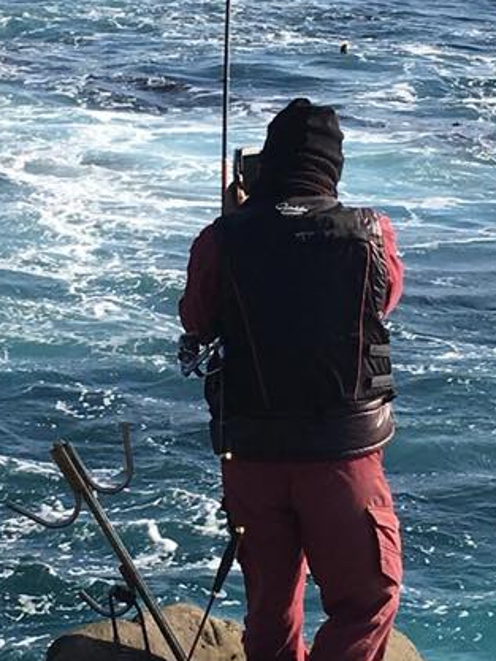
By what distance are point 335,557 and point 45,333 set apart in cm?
875

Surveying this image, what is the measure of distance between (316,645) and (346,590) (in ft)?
0.54

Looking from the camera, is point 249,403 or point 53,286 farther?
point 53,286

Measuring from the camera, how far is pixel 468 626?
373 inches

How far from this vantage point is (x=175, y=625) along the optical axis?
5.44 metres

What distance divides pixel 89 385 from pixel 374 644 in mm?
7700

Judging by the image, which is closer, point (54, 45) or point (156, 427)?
point (156, 427)

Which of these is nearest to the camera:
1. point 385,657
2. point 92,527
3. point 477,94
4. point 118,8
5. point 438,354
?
point 385,657

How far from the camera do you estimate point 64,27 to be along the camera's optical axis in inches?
1040

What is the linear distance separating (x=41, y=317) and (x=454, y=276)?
3.45m

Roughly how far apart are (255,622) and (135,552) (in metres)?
5.14

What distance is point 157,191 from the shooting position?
17452 millimetres

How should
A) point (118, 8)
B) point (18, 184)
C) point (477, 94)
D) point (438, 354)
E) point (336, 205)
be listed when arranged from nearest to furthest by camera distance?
1. point (336, 205)
2. point (438, 354)
3. point (18, 184)
4. point (477, 94)
5. point (118, 8)

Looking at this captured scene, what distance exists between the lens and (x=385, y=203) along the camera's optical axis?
1729 centimetres

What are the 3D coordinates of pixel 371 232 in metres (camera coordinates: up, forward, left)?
(0.24, 4.63, -0.30)

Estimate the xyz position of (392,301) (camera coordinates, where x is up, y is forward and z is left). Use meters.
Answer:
(0.07, 4.69, -0.35)

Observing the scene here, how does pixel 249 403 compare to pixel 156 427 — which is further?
pixel 156 427

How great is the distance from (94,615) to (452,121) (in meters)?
12.5

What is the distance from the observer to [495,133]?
20.7m

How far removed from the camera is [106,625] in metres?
5.33

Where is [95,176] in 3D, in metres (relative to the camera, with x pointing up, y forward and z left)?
(1.44, 17.91, 1.43)

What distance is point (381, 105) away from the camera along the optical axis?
71.9 feet

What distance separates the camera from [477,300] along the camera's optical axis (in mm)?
14581
